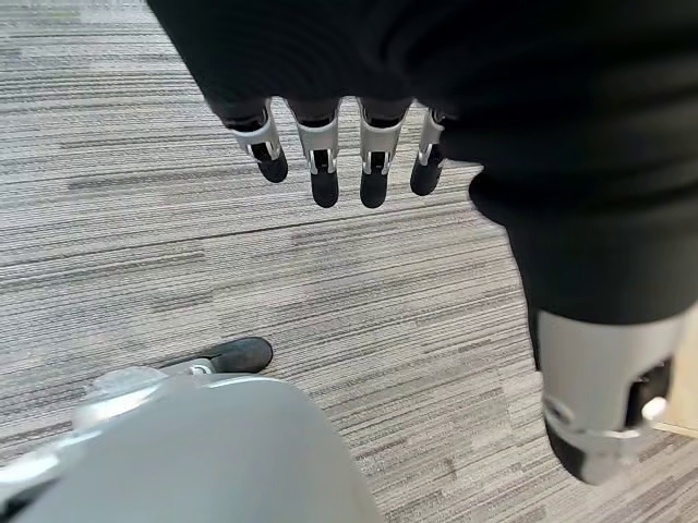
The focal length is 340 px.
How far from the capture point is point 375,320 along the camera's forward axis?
2.013 feet

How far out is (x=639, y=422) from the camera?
7.3 cm

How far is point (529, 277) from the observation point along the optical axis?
7.0 centimetres

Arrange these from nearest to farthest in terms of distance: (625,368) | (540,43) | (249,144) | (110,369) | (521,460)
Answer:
(540,43)
(625,368)
(249,144)
(110,369)
(521,460)

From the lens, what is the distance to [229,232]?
0.557 meters

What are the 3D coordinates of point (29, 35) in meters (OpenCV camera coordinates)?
(-0.495, -0.373, 0.502)

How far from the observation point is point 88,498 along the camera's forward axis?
12.6 centimetres

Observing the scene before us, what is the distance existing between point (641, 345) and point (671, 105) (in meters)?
0.043

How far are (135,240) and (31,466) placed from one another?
0.438 m

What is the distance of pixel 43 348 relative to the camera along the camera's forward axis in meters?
0.468

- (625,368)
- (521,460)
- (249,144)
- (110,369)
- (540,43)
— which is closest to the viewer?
(540,43)

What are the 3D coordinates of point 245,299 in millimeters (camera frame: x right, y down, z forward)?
(-180, 29, 554)

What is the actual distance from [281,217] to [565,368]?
0.556 m

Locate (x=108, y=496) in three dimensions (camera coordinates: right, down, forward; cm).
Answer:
(-9.5, 8.3, 13.0)

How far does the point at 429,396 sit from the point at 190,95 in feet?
2.189

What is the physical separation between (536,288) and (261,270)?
0.533 meters

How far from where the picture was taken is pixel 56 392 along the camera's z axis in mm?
468

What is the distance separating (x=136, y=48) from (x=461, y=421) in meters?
0.856

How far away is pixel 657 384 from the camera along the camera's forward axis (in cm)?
6.8

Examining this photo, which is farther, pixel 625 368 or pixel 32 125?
pixel 32 125

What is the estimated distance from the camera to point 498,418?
679 mm

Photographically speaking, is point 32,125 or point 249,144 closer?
point 249,144
